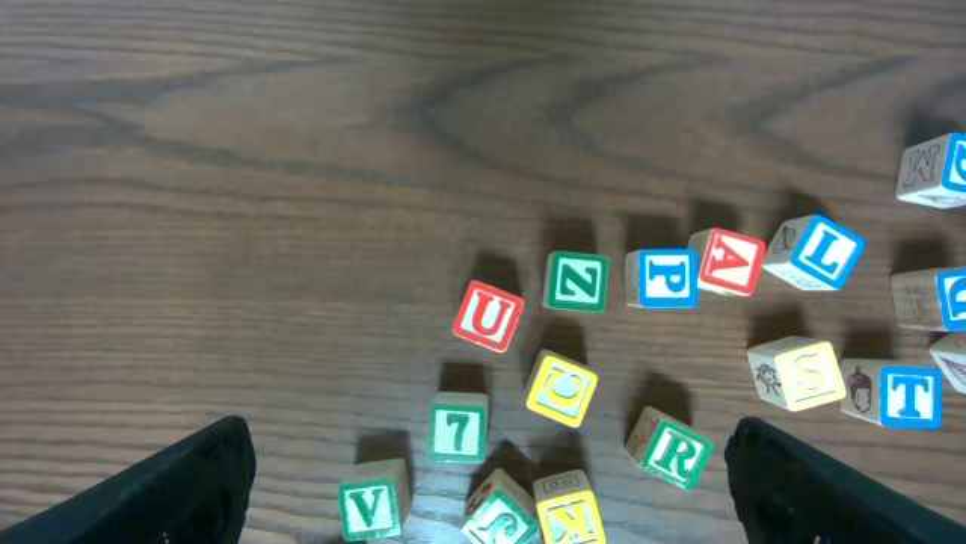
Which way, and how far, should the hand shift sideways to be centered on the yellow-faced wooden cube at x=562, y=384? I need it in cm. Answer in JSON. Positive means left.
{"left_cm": -4.0}
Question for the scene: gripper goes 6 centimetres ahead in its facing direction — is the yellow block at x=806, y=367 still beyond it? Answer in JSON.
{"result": true}
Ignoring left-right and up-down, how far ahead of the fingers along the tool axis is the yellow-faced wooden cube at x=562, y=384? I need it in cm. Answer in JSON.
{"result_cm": 13.2}
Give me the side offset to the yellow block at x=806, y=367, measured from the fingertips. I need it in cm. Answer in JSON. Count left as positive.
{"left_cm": -16.6}
